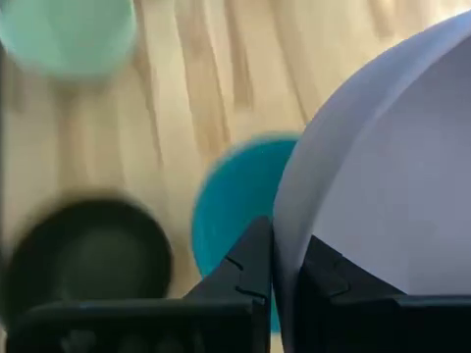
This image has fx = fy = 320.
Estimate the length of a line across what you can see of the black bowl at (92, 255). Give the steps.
Real span: about 14.2 cm
Edge pixels: (4, 272), (167, 240)
Span in pixels = sqrt((167 - 4)^2 + (272 - 240)^2) = 166 px
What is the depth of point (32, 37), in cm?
38.2
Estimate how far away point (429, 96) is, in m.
0.108
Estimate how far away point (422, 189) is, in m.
0.127
